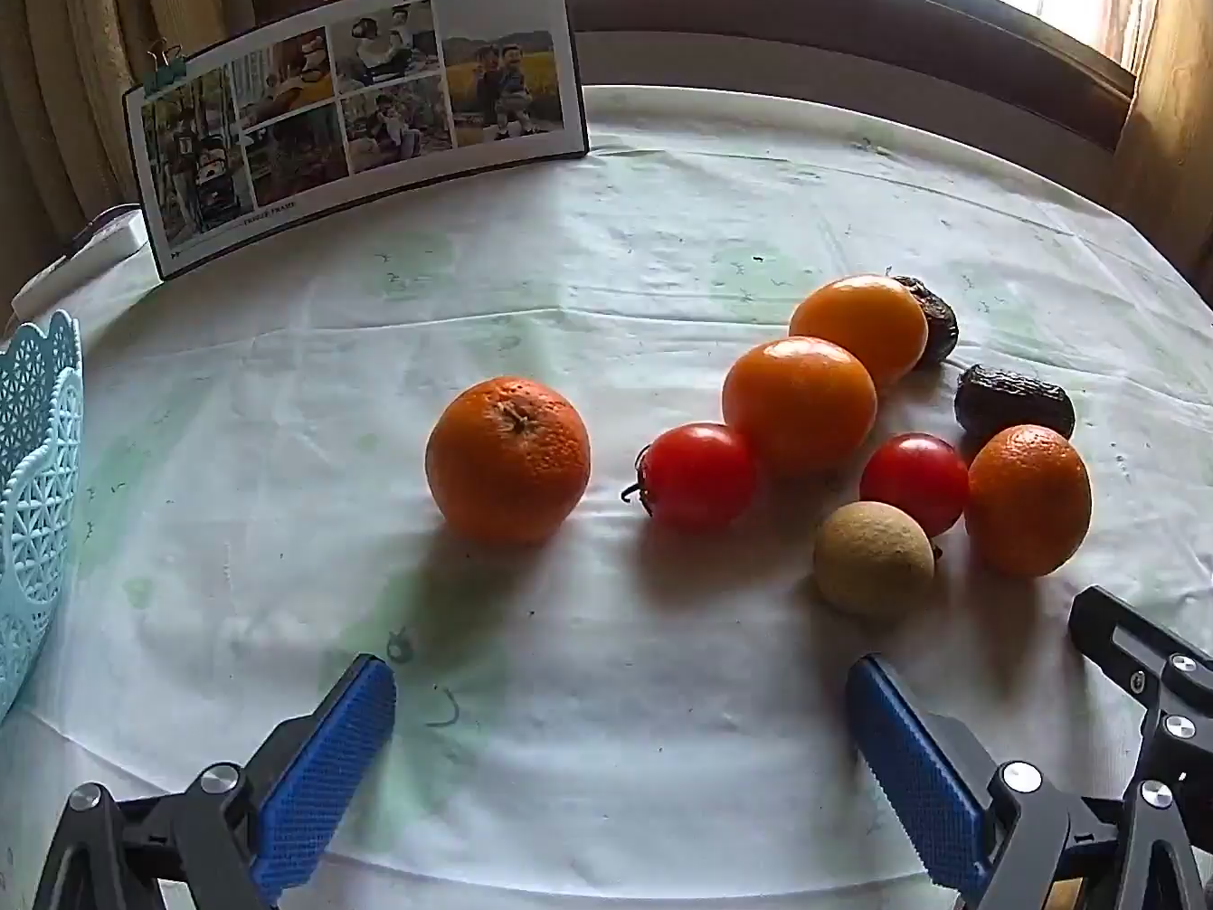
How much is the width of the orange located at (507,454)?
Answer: Around 3.7 centimeters, I'd say.
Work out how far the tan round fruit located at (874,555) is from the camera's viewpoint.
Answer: That's 10.7 centimeters.
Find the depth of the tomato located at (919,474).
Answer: That's 11.9 centimeters.
